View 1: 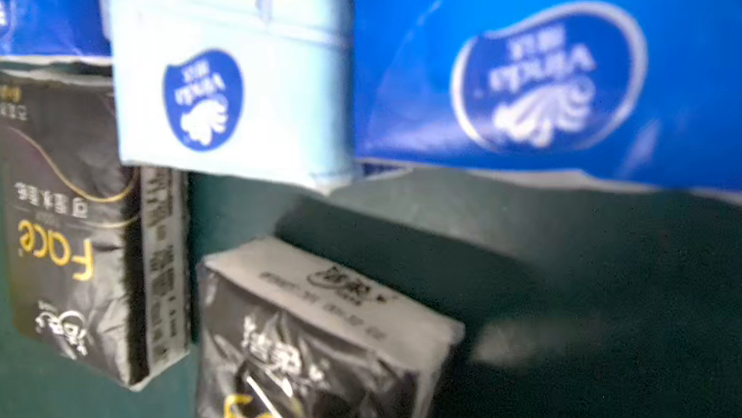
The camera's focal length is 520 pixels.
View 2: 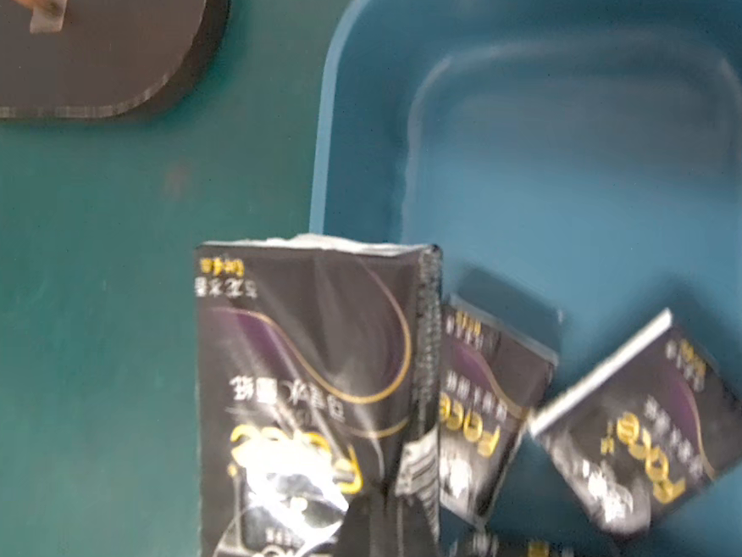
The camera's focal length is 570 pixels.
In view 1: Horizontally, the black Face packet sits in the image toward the left.
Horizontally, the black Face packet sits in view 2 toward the right.
